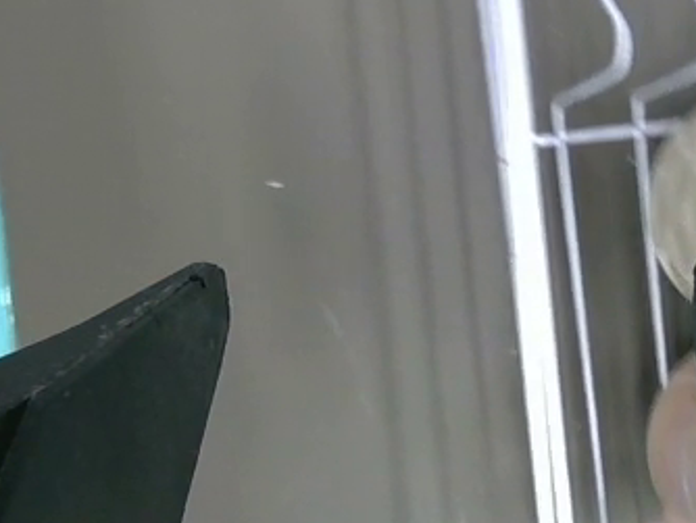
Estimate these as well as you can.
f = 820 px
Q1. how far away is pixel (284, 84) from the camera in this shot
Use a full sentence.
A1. From where the picture was taken, pixel (284, 84) is about 337 millimetres away.

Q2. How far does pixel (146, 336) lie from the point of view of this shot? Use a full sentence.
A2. Measured from the camera, pixel (146, 336) is 121 millimetres away.

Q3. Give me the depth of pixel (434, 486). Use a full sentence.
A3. From the lens, pixel (434, 486) is about 341 millimetres away.

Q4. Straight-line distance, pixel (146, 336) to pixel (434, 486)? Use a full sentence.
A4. The actual distance between pixel (146, 336) and pixel (434, 486) is close to 243 millimetres.

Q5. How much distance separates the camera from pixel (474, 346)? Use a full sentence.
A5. Pixel (474, 346) has a depth from the camera of 334 millimetres.

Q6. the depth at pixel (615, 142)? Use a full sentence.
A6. The camera depth at pixel (615, 142) is 317 millimetres.

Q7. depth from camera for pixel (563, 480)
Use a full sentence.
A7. The z-distance from the camera to pixel (563, 480) is 331 millimetres.

